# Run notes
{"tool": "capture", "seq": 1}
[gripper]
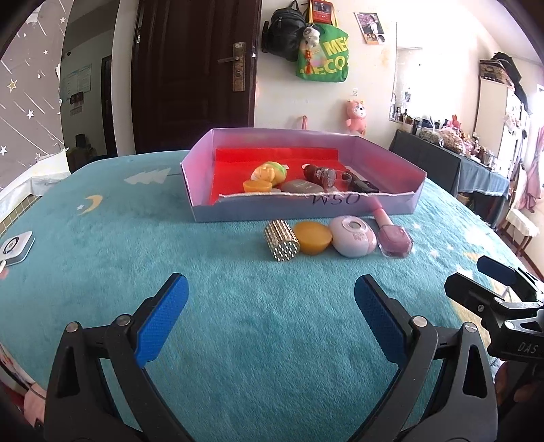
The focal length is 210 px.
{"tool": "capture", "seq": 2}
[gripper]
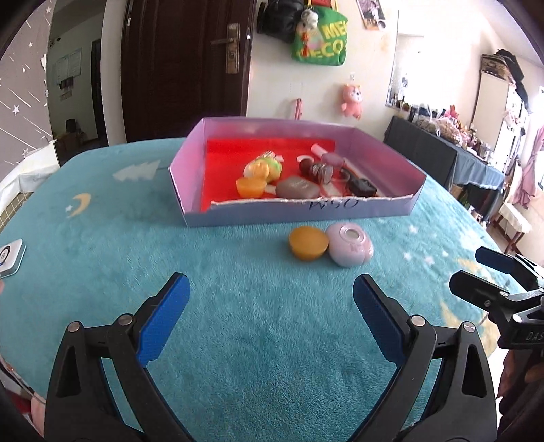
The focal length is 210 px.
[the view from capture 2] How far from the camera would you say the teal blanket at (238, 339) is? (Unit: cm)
about 12.6 centimetres
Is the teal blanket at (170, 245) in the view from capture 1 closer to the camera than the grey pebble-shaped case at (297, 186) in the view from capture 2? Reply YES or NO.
YES
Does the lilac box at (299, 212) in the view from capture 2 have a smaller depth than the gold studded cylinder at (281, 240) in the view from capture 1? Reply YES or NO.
NO
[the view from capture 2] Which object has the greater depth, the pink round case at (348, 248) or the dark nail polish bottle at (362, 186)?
the dark nail polish bottle
